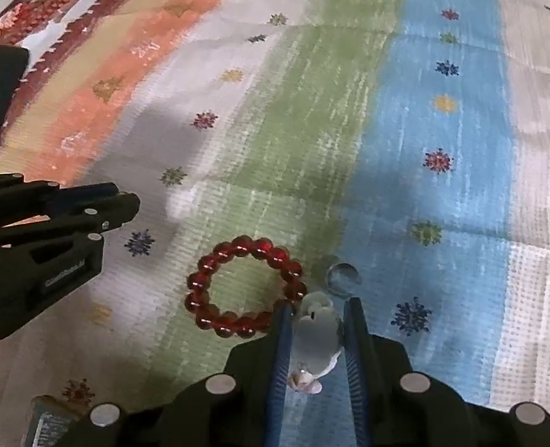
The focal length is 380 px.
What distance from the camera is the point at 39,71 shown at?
0.42 m

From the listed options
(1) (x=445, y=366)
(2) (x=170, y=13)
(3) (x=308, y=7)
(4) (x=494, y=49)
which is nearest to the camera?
(1) (x=445, y=366)

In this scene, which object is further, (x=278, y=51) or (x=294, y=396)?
(x=278, y=51)

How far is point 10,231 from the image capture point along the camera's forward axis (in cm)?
13.7

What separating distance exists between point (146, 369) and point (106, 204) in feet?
0.34

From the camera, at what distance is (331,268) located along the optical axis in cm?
23.1

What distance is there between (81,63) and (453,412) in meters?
0.49

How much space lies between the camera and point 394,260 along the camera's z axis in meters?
0.23

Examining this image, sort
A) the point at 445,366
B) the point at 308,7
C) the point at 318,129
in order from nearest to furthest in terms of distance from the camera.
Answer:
the point at 445,366 < the point at 318,129 < the point at 308,7

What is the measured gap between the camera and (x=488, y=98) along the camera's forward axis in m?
0.28

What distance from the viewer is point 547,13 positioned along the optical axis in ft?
1.12

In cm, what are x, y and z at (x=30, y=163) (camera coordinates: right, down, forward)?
(-25.3, -5.9, 32.6)

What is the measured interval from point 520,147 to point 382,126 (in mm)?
114

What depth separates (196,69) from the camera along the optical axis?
0.34 meters

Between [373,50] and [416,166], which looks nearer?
[416,166]

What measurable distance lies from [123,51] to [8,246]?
331mm

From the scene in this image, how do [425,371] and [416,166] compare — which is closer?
[425,371]

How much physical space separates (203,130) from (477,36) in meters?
0.30

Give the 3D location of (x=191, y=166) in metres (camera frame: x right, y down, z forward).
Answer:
(-0.066, -0.043, 0.287)

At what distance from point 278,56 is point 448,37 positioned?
0.18 m

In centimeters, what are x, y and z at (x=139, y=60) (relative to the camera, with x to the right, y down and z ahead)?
(-15.2, -17.6, 36.9)

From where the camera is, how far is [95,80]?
1.210 feet

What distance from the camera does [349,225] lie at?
243mm
